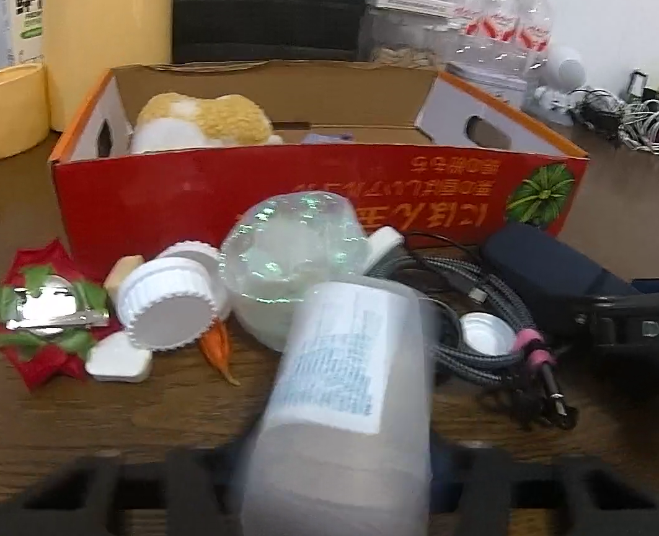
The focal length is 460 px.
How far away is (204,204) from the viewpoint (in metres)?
0.22

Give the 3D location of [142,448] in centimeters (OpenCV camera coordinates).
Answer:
(-7.1, 6.6, 15.4)

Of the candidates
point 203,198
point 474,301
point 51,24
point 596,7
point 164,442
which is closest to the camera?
point 164,442

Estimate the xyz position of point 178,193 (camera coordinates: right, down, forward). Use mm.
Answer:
(-71, -36, 209)

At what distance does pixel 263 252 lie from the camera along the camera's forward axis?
173mm

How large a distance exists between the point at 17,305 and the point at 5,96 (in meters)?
0.30

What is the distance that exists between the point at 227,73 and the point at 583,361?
36.3cm

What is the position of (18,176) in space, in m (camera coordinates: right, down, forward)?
(-0.266, -0.085, 0.327)

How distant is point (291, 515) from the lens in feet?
0.28

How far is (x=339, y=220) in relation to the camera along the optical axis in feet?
0.61

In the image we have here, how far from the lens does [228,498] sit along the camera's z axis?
0.09m

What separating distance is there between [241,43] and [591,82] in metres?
0.62

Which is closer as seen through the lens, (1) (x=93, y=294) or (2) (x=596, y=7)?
(1) (x=93, y=294)

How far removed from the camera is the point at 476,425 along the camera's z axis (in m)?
0.18

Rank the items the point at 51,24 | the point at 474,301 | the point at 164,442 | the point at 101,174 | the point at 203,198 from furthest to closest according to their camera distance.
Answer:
the point at 51,24, the point at 474,301, the point at 203,198, the point at 101,174, the point at 164,442

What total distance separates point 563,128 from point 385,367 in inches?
27.25

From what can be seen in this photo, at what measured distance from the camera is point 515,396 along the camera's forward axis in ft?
0.62

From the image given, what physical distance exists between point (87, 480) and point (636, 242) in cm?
42.6

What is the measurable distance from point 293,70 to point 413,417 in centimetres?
37.6

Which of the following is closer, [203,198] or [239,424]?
[239,424]

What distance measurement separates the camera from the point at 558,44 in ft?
2.08

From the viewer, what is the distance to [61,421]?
157 millimetres
